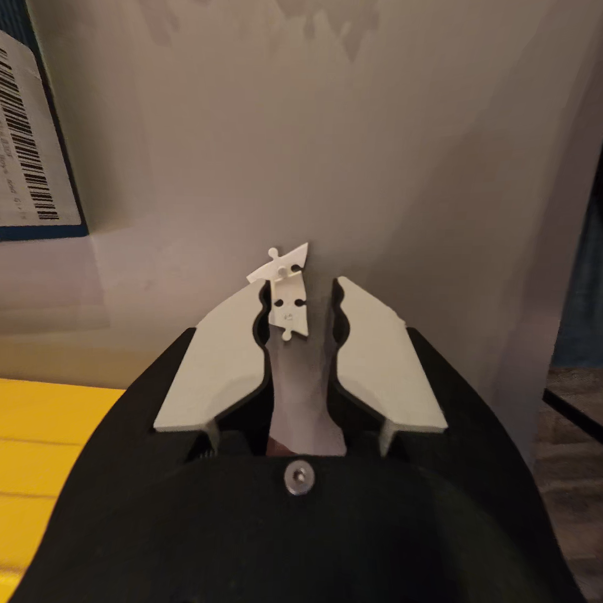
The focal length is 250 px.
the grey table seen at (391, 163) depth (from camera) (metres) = 0.14
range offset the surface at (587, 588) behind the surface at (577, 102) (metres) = 1.21
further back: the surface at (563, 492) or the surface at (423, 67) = surface at (563, 492)
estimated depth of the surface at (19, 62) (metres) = 0.11
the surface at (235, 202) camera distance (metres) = 0.14
